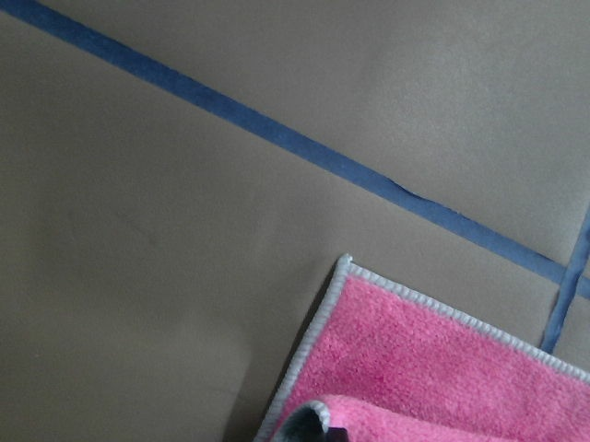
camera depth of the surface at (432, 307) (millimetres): 207
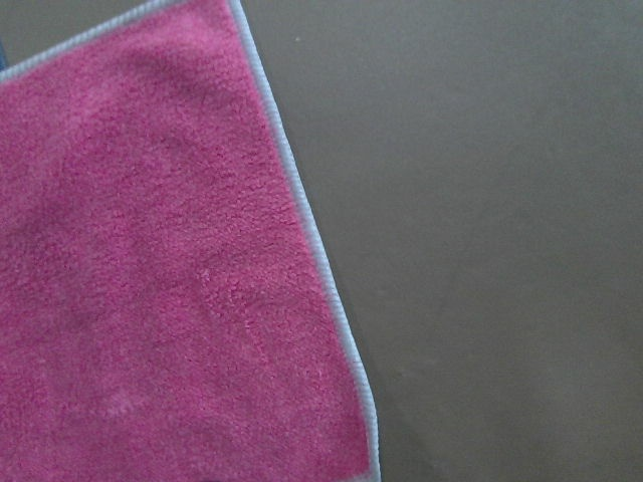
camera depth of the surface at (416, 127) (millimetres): 207
